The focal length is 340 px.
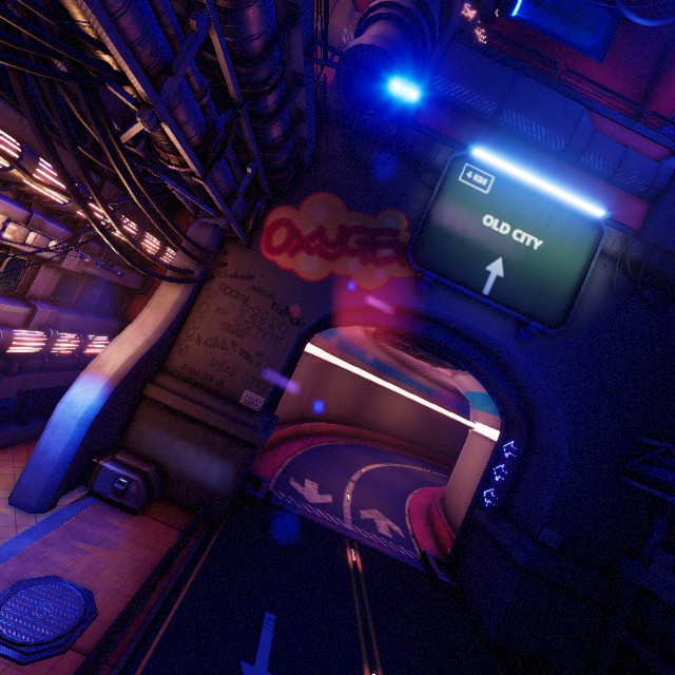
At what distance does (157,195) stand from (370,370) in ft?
104

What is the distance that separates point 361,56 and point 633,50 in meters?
32.2

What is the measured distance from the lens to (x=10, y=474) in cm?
1116

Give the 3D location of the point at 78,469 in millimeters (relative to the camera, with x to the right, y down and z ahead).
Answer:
(-8811, 4504, 11484)

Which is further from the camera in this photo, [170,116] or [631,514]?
[631,514]

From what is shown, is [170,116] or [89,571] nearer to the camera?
[170,116]

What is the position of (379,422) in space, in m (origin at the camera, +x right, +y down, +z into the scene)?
(5.97, 12.16, 48.34)

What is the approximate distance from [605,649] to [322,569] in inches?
473

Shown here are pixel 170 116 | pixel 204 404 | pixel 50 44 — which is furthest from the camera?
pixel 204 404

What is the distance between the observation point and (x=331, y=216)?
49.0 feet

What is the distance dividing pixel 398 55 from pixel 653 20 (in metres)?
27.2

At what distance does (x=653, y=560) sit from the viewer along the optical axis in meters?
13.7

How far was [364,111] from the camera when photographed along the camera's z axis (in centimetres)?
1276

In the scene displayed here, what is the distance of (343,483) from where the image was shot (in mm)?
25531

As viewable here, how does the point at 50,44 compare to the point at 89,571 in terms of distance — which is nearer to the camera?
the point at 50,44

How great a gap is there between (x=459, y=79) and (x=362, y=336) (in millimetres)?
18187

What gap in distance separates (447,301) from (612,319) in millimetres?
7700

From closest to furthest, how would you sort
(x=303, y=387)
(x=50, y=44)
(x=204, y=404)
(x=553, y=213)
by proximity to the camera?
1. (x=50, y=44)
2. (x=204, y=404)
3. (x=553, y=213)
4. (x=303, y=387)

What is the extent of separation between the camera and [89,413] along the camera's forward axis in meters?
10.4

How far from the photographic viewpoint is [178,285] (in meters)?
12.8

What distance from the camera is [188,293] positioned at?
42.5ft

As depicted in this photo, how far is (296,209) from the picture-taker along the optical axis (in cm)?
1487

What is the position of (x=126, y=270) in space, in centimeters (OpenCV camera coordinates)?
(-890, -282, 1421)
